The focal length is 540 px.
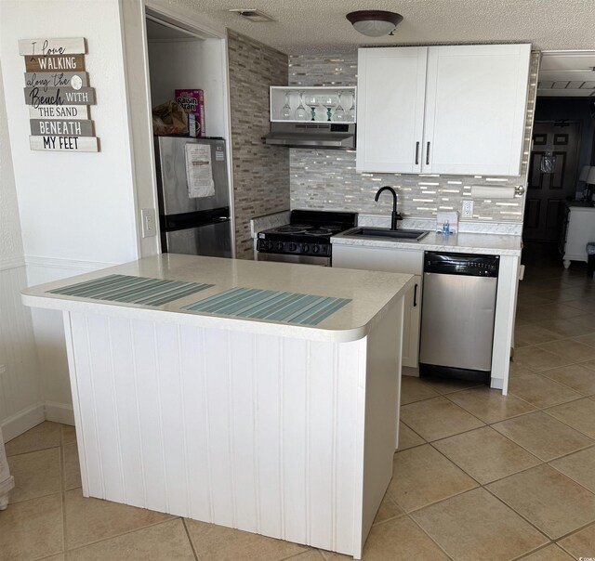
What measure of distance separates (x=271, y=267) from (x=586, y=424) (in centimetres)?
196

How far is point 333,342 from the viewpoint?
63.2 inches

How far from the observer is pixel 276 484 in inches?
79.6

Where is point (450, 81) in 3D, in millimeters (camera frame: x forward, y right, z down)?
(3430, 963, -1256)

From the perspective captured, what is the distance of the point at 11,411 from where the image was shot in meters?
2.84

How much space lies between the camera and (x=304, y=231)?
12.7ft

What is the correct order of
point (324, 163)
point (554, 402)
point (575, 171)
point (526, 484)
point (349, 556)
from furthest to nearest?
point (575, 171), point (324, 163), point (554, 402), point (526, 484), point (349, 556)

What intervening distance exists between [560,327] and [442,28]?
2.87 meters

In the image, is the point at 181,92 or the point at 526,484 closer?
the point at 526,484

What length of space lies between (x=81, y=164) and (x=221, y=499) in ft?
5.51

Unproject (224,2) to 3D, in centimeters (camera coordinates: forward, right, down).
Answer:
(268, -36, -137)

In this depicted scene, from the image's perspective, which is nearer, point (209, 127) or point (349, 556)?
point (349, 556)

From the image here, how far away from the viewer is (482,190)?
3.67 meters

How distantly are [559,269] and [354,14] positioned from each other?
5466 mm

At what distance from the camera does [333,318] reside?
1.71m

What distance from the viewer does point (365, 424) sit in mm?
1877

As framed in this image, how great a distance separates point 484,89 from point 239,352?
2447mm

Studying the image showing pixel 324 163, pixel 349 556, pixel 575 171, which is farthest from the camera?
pixel 575 171

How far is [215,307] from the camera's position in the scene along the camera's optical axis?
1842 mm

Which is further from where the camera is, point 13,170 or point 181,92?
point 181,92

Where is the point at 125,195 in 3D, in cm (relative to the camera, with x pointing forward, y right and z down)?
(259, -82, -40)

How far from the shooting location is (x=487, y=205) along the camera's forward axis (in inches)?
150

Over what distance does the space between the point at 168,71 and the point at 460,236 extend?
2.18 metres
